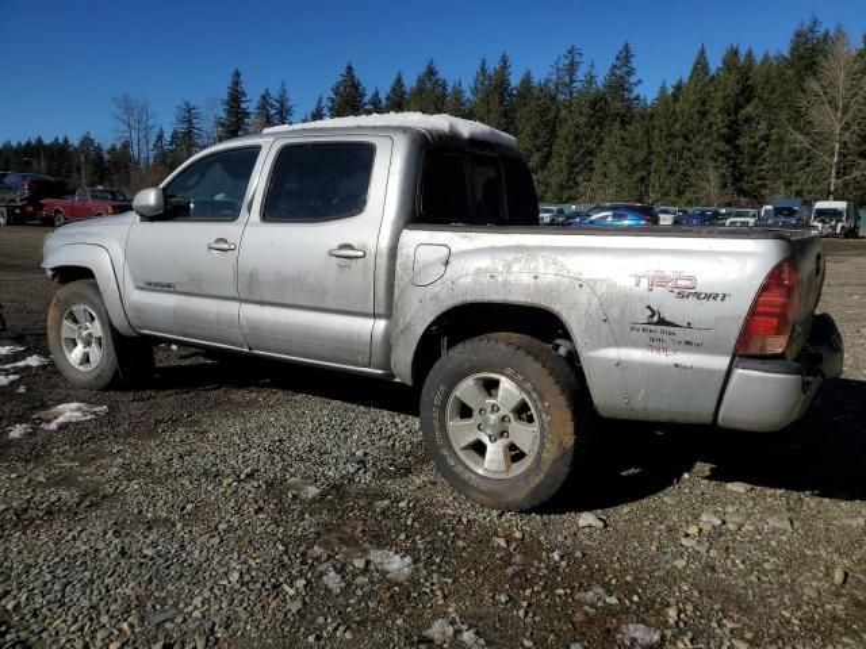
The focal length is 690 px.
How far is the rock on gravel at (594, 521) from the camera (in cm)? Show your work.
Endpoints: (577, 520), (606, 523)
True span ≈ 14.0 cm
Span in the image = √((606 − 577)² + (523 − 520)²) = 29 px
Depth = focal length × true span / span in the image = 690 × 14.0 / 29 = 333.1 cm
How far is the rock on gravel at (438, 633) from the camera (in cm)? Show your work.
Endpoints: (449, 620), (429, 640)
True span ≈ 9.9 cm
Span in the image = √((449 − 429)² + (640 − 620)²) = 28 px
Depth = focal length × true span / span in the image = 690 × 9.9 / 28 = 244.0 cm
